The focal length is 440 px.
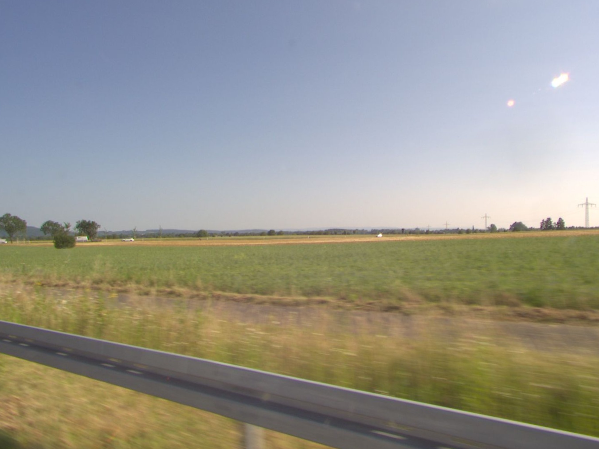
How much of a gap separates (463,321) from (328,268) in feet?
33.5

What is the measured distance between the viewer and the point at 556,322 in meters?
7.58

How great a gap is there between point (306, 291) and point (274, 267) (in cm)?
839

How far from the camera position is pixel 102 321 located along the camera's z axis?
24.0 feet

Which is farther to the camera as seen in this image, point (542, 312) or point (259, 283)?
point (259, 283)

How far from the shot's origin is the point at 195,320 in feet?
21.7

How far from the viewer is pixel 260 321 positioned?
29.0ft

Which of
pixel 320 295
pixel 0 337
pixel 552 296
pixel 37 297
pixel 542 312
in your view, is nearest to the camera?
pixel 0 337

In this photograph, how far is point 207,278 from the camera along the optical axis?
16826 mm

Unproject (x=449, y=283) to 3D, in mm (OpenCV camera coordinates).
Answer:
(3755, 1423, 10570)

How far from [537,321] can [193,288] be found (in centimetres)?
1022

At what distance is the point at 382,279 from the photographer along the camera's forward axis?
38.0 ft

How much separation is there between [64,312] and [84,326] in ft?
3.05

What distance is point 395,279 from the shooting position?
12.1 meters

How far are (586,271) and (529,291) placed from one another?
4978 millimetres

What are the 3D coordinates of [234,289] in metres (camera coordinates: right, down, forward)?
(-2.02, 1.98, 13.74)

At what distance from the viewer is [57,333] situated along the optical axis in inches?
281

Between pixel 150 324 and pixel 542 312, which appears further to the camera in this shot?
pixel 542 312

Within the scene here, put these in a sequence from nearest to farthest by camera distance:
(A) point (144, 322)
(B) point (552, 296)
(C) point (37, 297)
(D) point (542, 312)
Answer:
(A) point (144, 322) → (D) point (542, 312) → (B) point (552, 296) → (C) point (37, 297)

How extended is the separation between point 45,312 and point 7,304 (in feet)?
3.63

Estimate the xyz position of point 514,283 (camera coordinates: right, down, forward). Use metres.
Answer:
(5.49, 1.44, 10.69)

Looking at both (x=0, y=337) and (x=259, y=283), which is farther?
(x=259, y=283)

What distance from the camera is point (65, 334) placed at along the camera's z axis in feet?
23.4
